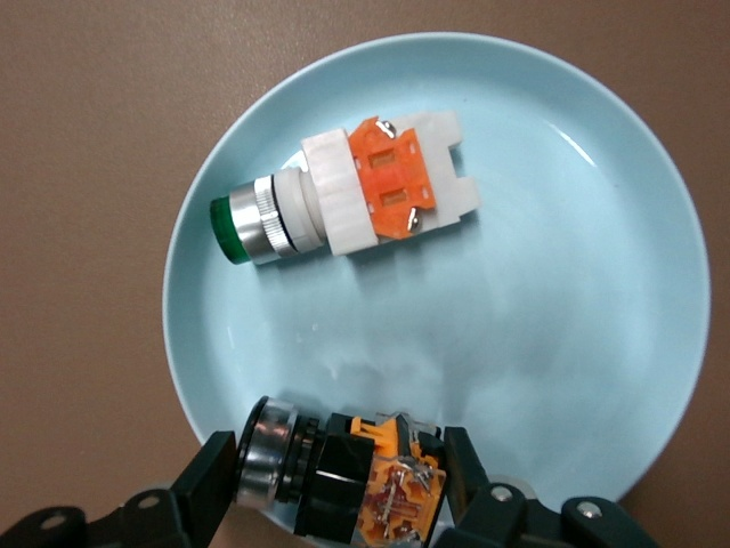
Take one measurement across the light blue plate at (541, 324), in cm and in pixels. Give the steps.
Physical span ≈ 18.2 cm
Edges: (183, 207), (708, 308)
Span in pixels = √((708 − 183)² + (308 − 207)²) = 535 px
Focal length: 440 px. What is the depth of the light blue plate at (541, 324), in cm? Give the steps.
Depth = focal length × physical span / span in pixels = 440 × 18.2 / 535 = 15.0 cm
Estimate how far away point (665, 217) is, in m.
0.153
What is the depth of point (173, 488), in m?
0.117
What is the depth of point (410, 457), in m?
0.131
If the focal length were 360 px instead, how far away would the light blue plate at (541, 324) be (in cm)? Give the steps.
Depth = focal length × physical span / span in pixels = 360 × 18.2 / 535 = 12.2 cm
